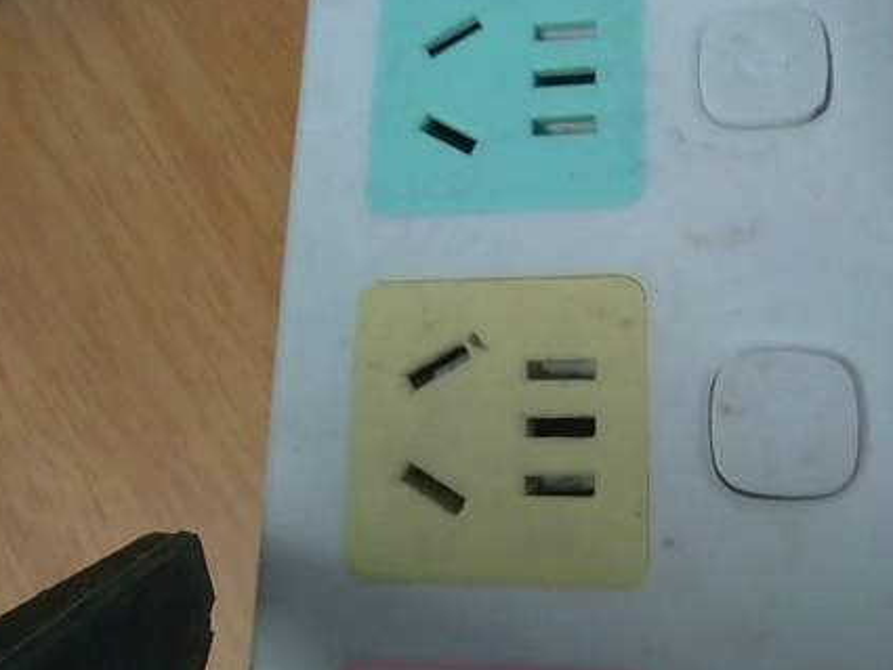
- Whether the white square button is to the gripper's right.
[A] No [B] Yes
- [B] Yes
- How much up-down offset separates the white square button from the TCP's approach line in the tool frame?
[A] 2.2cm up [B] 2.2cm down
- [A] 2.2cm up
